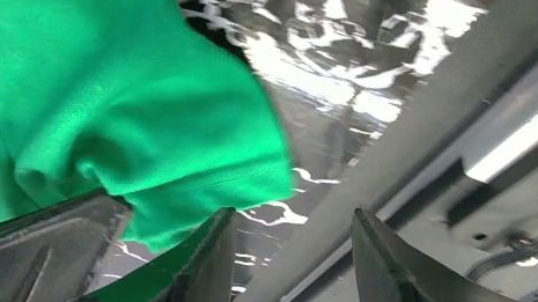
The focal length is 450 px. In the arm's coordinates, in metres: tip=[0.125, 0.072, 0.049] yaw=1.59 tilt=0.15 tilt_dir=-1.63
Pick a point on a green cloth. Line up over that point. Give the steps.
Green cloth: at (71, 83)
Where the gripper would land: (310, 125)
Error right in the picture: about -0.088 m
Error up in the picture: about 0.019 m
Picture right, in the arm's axes = (cos(yaw), sin(yaw)) = (cos(1.59), sin(1.59)) = (-0.019, 1.000)
Picture up, in the arm's axes = (-sin(yaw), cos(yaw)) = (-1.000, -0.019)
Move = error right * picture right + error up * picture up = -0.088 * (-0.019, 1.000) + 0.019 * (-1.000, -0.019) = (-0.017, -0.088) m
Target = tip + move = (0.125, 0.072) + (-0.017, -0.088) = (0.108, -0.016) m
Length of the move = sqrt((-0.017)^2 + (-0.088)^2) = 0.090 m
Lined up already (within 0.02 m)? 0.090 >= 0.02, so no
